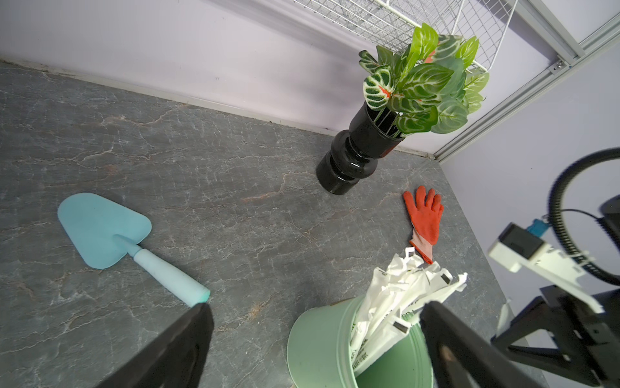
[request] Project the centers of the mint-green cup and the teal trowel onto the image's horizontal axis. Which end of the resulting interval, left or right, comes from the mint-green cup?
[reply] Right
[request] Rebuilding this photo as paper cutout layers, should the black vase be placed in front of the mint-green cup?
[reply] No
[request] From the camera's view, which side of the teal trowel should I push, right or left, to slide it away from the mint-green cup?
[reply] Right
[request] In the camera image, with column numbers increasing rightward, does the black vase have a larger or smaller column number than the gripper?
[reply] Larger
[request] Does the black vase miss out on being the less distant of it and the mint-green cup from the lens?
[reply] Yes
